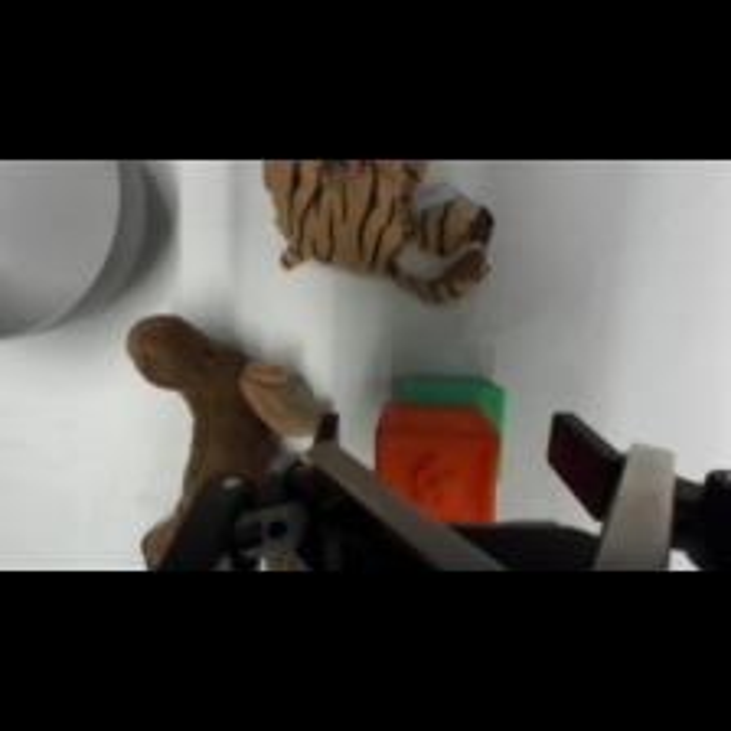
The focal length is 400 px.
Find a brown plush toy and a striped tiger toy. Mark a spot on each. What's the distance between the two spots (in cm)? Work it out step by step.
Brown plush toy: at (239, 406), depth ≈ 23.3 cm
Striped tiger toy: at (347, 213), depth ≈ 20.7 cm
Gap in the image plane ≈ 12.2 cm
Depth gap = 23.3 − 20.7 = 2.6 cm
Straight-line distance = √(gap in the image plane² + depth gap²) = √(12.2² + 2.6²) = 12.5 cm
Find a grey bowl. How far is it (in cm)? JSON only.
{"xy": [73, 233], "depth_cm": 27.3}
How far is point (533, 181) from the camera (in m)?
0.252
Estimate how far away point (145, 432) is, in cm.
28.7
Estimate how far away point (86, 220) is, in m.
0.272
